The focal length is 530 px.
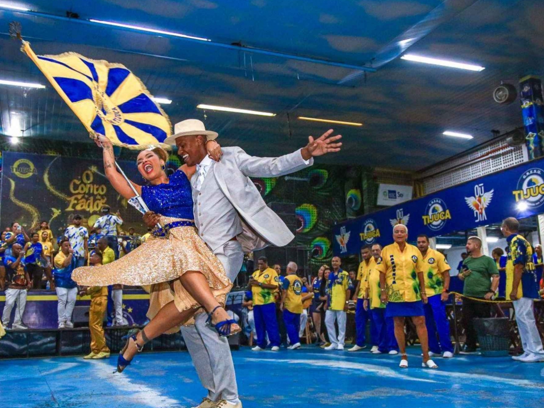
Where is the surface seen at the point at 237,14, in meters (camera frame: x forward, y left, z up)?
(9.93, 0.65, 3.51)

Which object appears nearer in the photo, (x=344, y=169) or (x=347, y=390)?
(x=347, y=390)

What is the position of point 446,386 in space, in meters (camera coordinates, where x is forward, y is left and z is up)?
(4.11, -1.34, -1.40)

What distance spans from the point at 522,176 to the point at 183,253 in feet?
36.7

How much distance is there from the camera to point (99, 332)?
8630 millimetres

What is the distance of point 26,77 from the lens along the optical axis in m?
12.4

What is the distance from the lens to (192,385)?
4.59m

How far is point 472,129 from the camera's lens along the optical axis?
16.8 meters

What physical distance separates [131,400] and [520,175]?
35.9 ft

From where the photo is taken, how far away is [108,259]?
10130mm

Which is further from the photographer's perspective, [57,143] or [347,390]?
[57,143]

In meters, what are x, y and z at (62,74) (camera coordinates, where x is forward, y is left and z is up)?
(3.82, 1.53, 0.95)

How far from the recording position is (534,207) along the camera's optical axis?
38.7 ft

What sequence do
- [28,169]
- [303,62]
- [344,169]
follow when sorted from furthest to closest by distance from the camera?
[344,169], [28,169], [303,62]

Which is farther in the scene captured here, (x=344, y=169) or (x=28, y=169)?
(x=344, y=169)

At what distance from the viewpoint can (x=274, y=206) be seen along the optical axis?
15092 mm

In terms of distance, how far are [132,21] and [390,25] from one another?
4933mm

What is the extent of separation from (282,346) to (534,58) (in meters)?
8.77

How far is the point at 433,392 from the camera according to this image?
3.77 metres

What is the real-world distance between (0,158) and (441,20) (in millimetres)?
13306

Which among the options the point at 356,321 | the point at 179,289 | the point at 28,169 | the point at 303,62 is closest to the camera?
the point at 179,289

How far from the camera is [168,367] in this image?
6437 millimetres

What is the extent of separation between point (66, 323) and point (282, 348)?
13.9 ft
